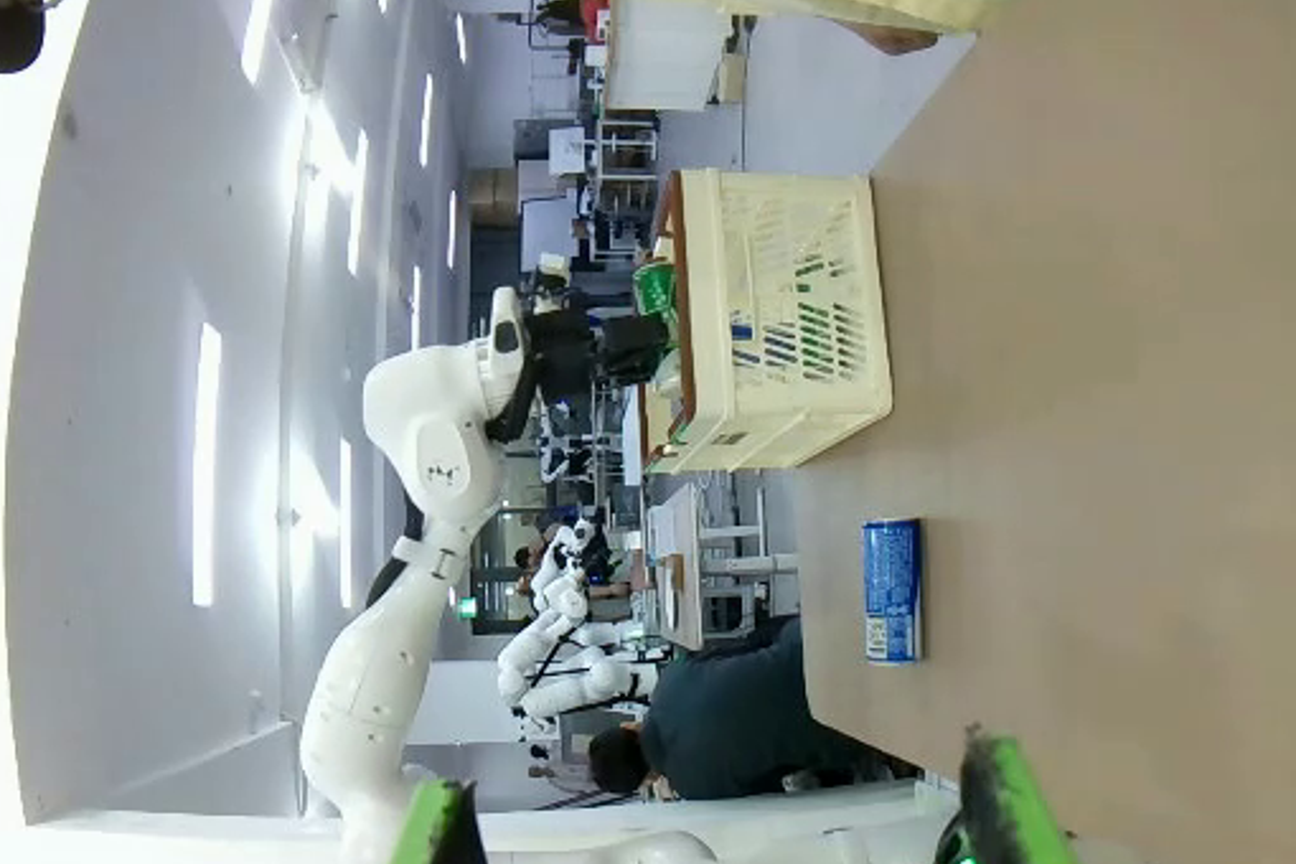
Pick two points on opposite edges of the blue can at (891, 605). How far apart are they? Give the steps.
Actual size ≈ 13.2 cm
Edges: (891, 522), (891, 664)
Size in pixels = 664 - 522 = 142 px
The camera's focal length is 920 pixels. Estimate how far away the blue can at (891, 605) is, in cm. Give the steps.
Distance from the camera = focal length × actual size / size in pixels = 920 × 13.2 / 142 = 85.5 cm
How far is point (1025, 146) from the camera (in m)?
0.593
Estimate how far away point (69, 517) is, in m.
2.075
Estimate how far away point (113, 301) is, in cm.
228.8
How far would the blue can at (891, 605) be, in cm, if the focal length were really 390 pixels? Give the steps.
Distance from the camera = focal length × actual size / size in pixels = 390 × 13.2 / 142 = 36.3 cm
